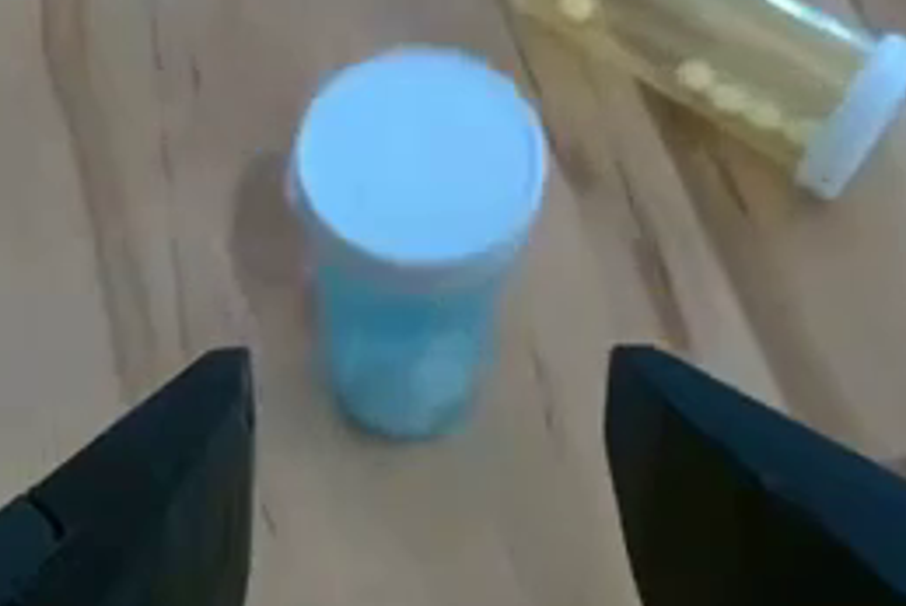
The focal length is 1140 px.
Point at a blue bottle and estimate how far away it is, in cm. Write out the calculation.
Pixel: (418, 281)
Edges: (306, 243), (526, 243)
Span in the image = 526 − 306 = 220 px
Real span ≈ 2.2 cm
Distance = focal length × real span / span in the image = 1140 × 2.2 / 220 = 11.4 cm
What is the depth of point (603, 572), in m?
0.156
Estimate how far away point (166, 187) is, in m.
0.187
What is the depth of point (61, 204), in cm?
18.6
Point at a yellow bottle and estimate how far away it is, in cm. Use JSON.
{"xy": [725, 40], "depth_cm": 18.6}
